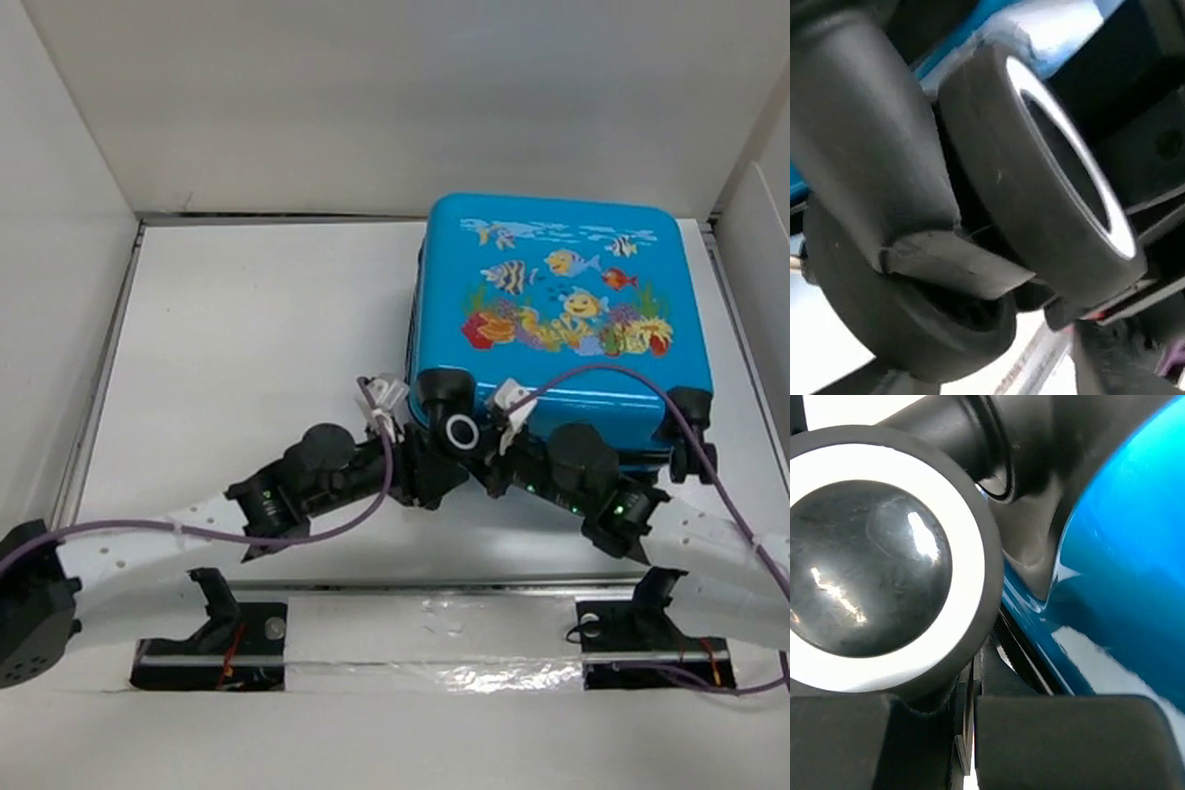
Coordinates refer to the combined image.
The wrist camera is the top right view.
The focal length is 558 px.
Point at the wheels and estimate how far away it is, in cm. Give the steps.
Position in the image: (1046, 188)
Opposite edges: (966, 65), (1111, 300)
Size in the image = √((1111 − 966)² + (300 − 65)²) = 276 px
Actual size ≈ 5.1 cm
Depth = focal length × actual size / size in the image = 558 × 5.1 / 276 = 10.3 cm
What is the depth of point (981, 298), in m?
0.117
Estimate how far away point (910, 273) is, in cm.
10.1
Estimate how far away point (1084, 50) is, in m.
0.145
